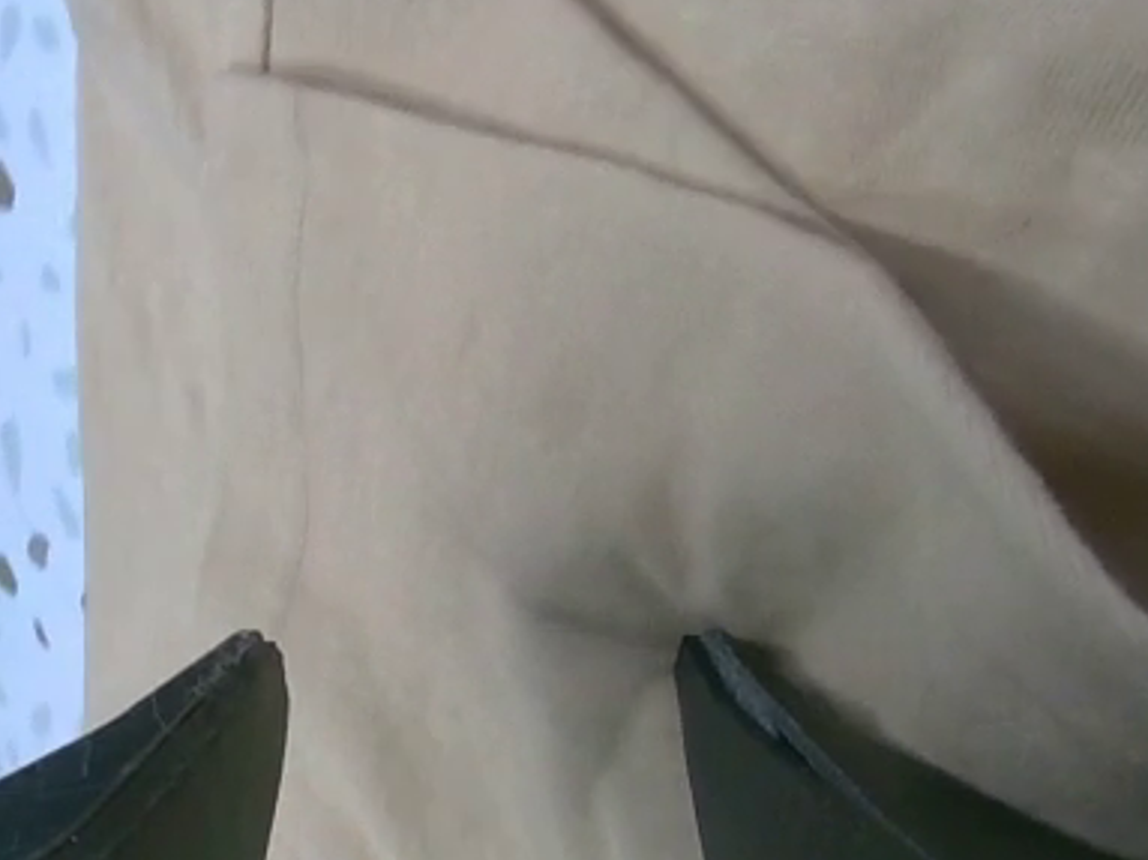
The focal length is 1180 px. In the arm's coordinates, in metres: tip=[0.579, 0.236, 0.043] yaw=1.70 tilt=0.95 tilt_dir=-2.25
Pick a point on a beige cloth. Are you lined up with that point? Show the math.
Beige cloth: at (816, 214)
Spot straight below the gripper: (586, 606)
Error right in the image ≈ 0.032 m
Error up in the image ≈ 0.053 m
Image right, in the arm's axes = (cos(yaw), sin(yaw)) = (cos(1.70), sin(1.70)) = (-0.129, 0.992)
Image up, in the arm's axes = (-sin(yaw), cos(yaw)) = (-0.992, -0.129)
Move = error right × image right + error up × image up = 0.032 × (-0.129, 0.992) + 0.053 × (-0.992, -0.129) = (-0.057, 0.025) m
Target = tip + move = (0.579, 0.236) + (-0.057, 0.025) = (0.522, 0.261) m
Distance to move = √((-0.057)² + 0.025²) = 0.062 m
Lined up (within 0.02 m)? 0.062 ≥ 0.02, so no
